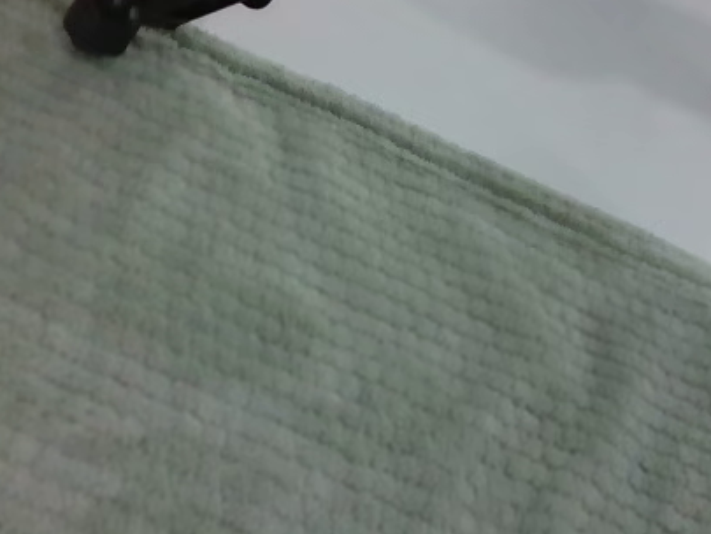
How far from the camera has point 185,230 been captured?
34.1 centimetres

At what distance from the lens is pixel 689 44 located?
535 mm

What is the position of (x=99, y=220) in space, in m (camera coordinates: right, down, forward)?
(-0.080, -0.015, 0.332)

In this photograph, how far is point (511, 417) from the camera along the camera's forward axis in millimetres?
341

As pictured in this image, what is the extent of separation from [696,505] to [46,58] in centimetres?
26.0

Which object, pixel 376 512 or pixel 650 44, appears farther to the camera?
pixel 650 44

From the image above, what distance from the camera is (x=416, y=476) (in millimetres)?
316

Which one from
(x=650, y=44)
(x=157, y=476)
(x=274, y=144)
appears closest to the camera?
(x=157, y=476)

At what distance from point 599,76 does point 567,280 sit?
0.472ft

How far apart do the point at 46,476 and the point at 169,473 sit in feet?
0.106

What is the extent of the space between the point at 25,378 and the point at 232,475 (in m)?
0.063

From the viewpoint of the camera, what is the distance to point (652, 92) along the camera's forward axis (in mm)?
498

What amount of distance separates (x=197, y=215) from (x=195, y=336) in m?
0.047

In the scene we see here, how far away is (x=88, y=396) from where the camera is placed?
295 mm

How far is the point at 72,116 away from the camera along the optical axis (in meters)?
0.353

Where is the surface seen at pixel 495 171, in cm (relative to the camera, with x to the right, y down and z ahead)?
(5.3, -3.6, 40.2)

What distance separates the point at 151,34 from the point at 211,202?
7.9 cm

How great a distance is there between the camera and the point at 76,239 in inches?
12.79

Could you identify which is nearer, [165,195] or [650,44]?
[165,195]

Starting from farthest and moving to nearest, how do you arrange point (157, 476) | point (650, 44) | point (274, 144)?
1. point (650, 44)
2. point (274, 144)
3. point (157, 476)

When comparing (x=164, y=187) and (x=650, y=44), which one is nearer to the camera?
(x=164, y=187)

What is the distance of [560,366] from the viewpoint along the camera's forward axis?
360 mm

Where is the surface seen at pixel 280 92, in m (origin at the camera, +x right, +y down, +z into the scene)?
(-0.028, -0.065, 0.395)
